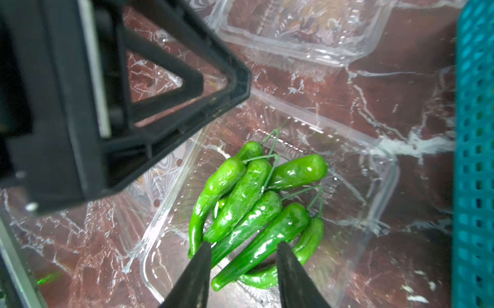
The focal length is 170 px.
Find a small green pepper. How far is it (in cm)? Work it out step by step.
Pixel: (304, 170)
Opposite edges: (269, 181), (326, 163)
Size in the image = √((326 − 269)² + (181 − 163)²) = 60 px
True size ≈ 5.2 cm
Depth = focal length × true size / size in the image = 170 × 5.2 / 60 = 14.7 cm
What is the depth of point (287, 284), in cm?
7.6
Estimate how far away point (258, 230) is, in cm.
16.8
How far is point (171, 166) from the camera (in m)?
0.22
